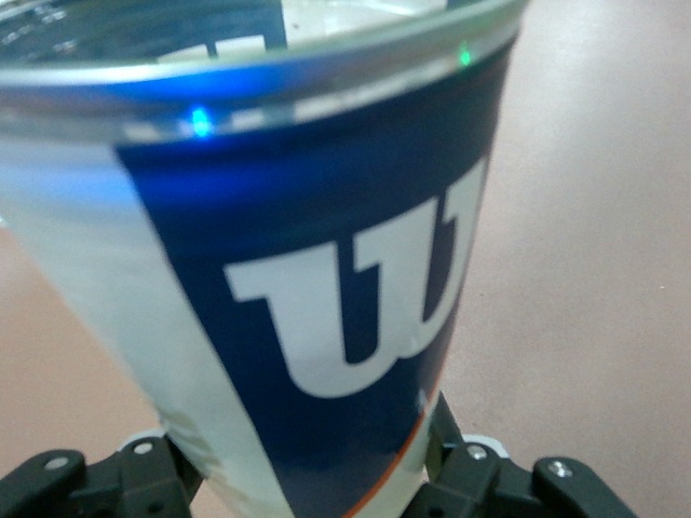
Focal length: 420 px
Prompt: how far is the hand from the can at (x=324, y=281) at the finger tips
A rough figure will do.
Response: 12 centimetres

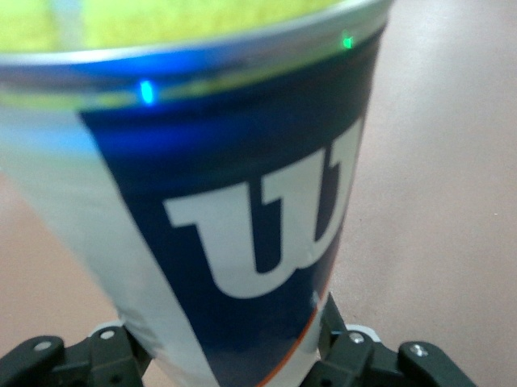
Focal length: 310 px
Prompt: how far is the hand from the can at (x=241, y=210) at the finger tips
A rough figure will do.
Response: 12 centimetres

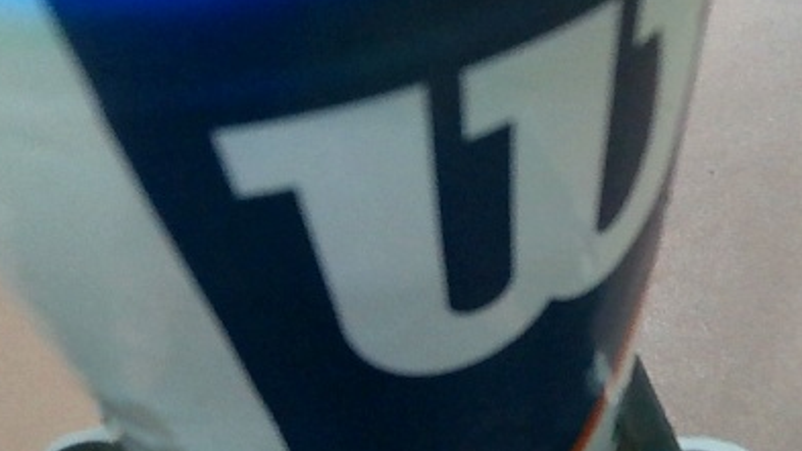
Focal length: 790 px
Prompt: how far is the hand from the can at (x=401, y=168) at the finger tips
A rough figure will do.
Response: 12 centimetres

